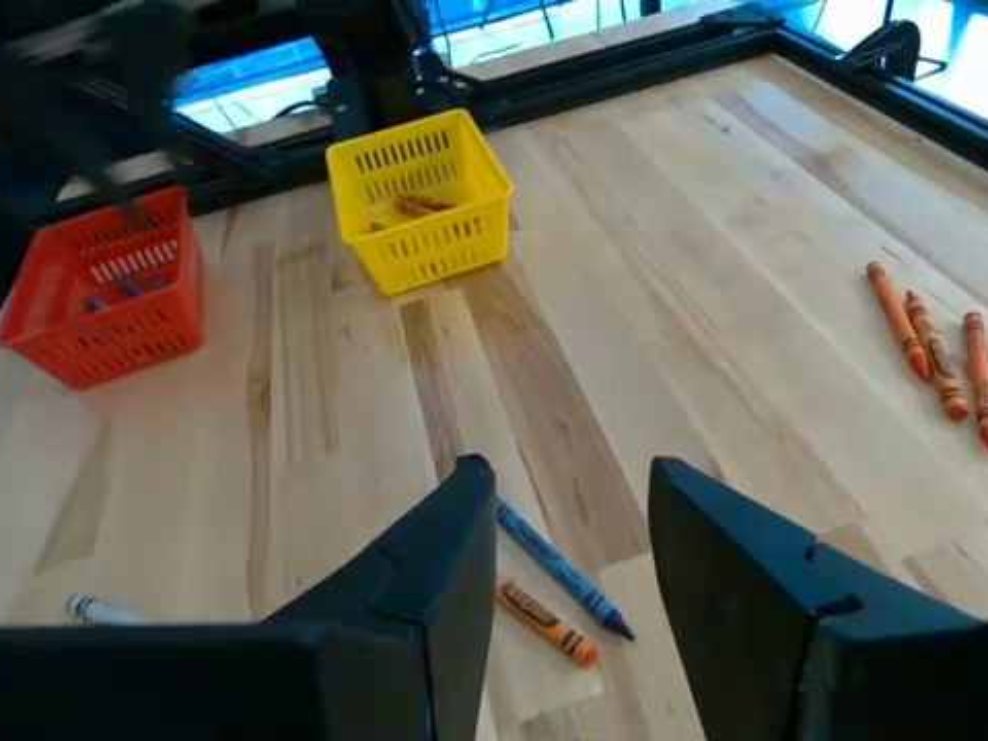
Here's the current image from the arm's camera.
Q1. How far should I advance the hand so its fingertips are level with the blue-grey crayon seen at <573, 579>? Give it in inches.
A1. About 5.5 inches.

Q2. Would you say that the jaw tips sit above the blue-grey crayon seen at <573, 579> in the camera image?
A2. Yes.

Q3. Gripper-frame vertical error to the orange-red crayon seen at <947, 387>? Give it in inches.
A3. 2.6 inches down.

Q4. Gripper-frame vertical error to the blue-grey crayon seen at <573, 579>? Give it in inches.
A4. 5.0 inches down.

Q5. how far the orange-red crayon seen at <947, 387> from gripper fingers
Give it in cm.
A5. About 28.9 centimeters.

